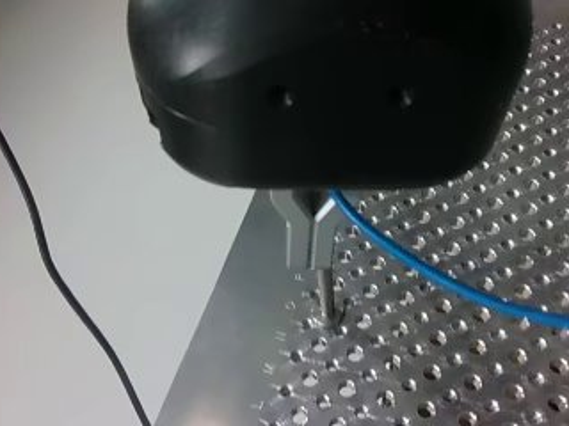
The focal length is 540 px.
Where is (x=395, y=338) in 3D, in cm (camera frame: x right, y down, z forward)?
(6.1, 6.9, 29.5)

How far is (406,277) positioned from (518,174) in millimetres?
108

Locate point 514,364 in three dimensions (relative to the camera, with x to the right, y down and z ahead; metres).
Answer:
(0.118, 0.078, 0.280)

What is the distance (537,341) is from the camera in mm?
288

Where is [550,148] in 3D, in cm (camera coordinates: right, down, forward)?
(17.5, -4.3, 36.5)

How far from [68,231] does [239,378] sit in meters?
0.18

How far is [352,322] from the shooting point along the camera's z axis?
0.30m

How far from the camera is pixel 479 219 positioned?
13.24 inches

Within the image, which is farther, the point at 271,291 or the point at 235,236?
the point at 235,236

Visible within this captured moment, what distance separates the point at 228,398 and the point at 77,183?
8.64 inches

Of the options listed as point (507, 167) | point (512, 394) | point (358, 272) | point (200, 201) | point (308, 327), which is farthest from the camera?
point (200, 201)

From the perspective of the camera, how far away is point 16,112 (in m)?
0.48

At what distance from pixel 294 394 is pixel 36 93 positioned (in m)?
0.38

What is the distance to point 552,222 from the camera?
33.0 cm

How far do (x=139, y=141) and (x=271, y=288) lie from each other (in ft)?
0.62

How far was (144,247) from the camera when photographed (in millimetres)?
365

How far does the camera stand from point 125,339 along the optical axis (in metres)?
0.32

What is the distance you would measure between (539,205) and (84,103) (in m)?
0.37

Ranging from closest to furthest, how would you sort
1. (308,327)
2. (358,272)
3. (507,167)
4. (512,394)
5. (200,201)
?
(512,394) → (308,327) → (358,272) → (507,167) → (200,201)

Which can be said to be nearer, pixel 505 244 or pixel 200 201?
pixel 505 244

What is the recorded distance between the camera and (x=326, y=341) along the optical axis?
0.30 meters

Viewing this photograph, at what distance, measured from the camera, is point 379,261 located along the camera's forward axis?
328mm
